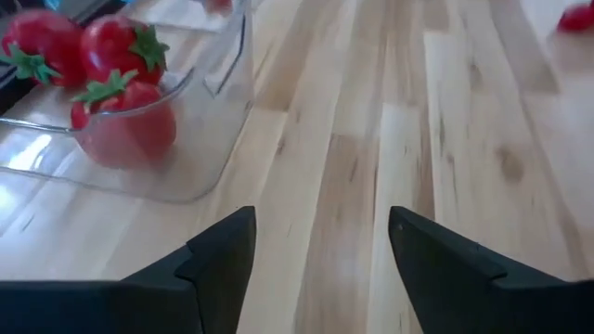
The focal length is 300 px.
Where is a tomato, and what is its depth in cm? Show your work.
Position in the image: (126, 142)
Opposite edges: (103, 84), (144, 165)
Size in the image = √((144 − 103)² + (165 − 84)²) = 91 px
True size ≈ 6.5 cm
Depth = focal length × true size / size in the image = 300 × 6.5 / 91 = 21.4 cm
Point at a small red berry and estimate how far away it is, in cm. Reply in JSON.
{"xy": [576, 21], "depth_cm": 34.9}
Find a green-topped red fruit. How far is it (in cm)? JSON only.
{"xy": [122, 46], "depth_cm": 25.8}
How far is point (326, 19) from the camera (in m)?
0.389
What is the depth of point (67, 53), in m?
0.271
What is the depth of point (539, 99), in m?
0.292
